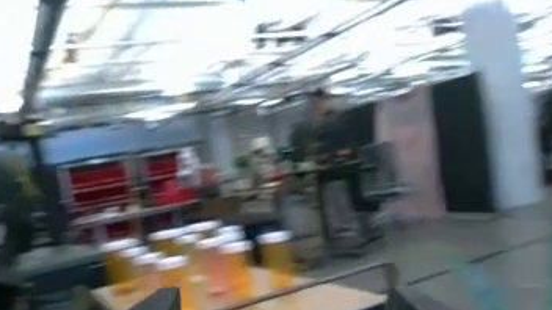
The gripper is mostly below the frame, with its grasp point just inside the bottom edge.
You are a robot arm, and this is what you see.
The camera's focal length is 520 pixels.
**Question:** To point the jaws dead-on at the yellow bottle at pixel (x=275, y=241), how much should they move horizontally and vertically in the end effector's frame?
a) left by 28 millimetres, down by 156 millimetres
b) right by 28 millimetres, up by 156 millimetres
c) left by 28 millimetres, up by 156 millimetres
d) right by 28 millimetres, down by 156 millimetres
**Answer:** d

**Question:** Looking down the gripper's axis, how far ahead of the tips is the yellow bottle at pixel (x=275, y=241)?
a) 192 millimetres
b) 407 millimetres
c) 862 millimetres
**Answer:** b

